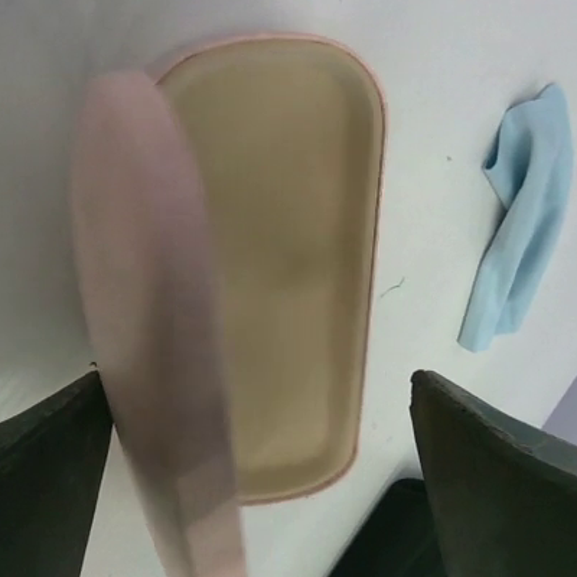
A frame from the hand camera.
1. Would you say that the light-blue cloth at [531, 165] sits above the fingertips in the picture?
yes
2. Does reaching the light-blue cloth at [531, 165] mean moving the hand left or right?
right
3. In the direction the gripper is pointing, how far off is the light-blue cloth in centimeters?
13
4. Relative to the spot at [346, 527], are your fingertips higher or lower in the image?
higher
